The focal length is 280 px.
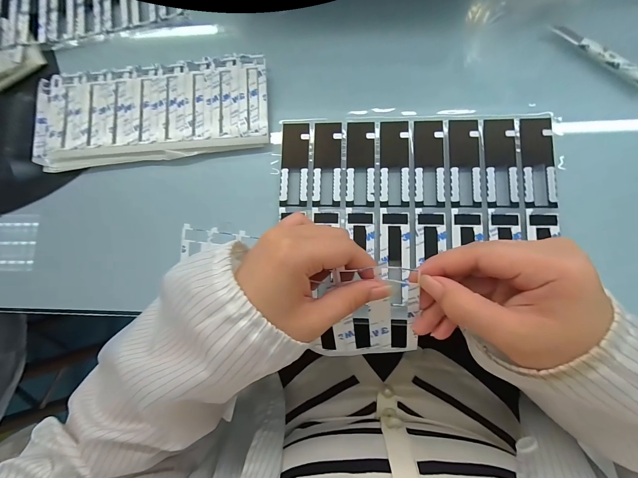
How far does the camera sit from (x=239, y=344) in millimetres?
157

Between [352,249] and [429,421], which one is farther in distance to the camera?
[429,421]

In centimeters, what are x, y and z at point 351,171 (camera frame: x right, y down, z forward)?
(3.2, -6.7, 27.5)

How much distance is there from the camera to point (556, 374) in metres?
0.146

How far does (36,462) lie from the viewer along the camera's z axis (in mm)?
215

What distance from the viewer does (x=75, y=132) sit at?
11.70 inches

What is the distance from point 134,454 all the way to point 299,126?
31.0cm

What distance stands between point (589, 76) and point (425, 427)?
1.264 ft

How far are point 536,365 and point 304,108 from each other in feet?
1.169

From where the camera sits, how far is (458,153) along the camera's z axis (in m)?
0.267

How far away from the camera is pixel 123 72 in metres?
0.303

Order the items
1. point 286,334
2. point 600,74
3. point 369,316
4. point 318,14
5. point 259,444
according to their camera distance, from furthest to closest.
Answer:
point 318,14
point 600,74
point 259,444
point 369,316
point 286,334

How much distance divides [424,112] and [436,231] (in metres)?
0.208

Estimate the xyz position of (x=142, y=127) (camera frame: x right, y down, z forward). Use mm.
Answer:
(-185, -117, 293)

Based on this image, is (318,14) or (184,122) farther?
(318,14)

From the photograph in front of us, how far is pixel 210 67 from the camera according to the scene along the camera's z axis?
295mm

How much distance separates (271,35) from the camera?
0.326m

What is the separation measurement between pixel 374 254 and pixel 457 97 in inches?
9.86

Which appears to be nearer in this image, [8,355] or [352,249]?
[352,249]

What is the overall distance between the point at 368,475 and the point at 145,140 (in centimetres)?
36.7

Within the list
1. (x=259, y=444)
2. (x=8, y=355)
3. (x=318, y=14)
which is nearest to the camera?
(x=259, y=444)

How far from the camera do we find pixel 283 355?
0.169 m

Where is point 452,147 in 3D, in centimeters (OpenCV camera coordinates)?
(12.8, -8.8, 26.8)
